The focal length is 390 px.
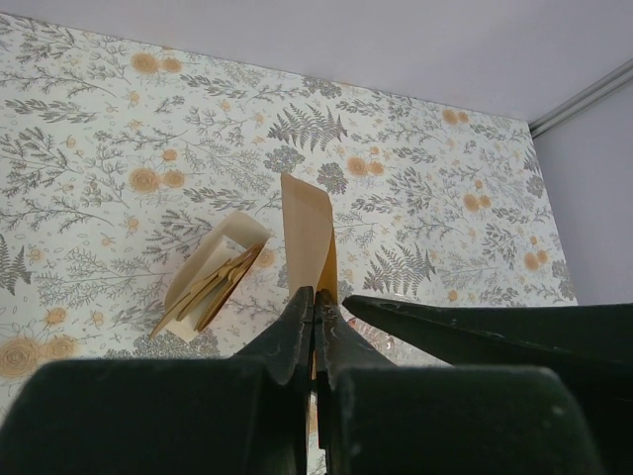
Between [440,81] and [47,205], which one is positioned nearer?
[47,205]

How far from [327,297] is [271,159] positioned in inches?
21.37

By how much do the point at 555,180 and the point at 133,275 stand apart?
932 millimetres

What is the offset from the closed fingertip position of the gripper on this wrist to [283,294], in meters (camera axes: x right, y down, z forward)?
(-0.050, 0.061, 0.431)

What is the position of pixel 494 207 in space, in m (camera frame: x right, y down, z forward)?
(0.373, -0.072, 0.813)

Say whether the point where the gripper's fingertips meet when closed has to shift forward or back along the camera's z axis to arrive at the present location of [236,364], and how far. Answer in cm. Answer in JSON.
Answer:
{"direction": "back", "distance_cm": 11.4}

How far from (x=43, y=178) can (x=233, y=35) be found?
356mm

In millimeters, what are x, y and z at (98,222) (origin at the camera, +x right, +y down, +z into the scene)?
(-294, -25, 513)

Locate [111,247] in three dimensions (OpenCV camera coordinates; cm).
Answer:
(-27.5, 0.9, 50.9)

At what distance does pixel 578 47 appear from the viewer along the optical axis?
2.329 feet

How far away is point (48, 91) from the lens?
53.7cm

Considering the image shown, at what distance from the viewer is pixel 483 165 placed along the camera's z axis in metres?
0.838

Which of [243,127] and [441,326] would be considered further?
[243,127]

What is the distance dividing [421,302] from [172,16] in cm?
60.5

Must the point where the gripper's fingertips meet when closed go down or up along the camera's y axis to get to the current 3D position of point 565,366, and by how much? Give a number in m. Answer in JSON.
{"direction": "down", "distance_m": 0.018}

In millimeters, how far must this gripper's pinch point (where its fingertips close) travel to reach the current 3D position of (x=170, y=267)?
432

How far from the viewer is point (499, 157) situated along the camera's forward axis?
2.852ft

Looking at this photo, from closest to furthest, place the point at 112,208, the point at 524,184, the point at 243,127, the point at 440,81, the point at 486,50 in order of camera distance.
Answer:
the point at 112,208
the point at 243,127
the point at 486,50
the point at 440,81
the point at 524,184

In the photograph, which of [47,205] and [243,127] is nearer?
[47,205]

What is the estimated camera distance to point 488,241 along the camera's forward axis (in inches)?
30.55

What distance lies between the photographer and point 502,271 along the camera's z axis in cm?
76.9

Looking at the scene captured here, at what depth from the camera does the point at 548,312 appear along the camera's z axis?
0.419 feet

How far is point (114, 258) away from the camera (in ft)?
1.663

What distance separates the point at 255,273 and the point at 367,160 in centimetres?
30.7

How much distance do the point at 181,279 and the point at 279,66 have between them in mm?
449

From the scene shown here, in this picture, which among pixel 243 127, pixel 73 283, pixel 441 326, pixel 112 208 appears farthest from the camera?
pixel 243 127

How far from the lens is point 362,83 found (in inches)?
29.96
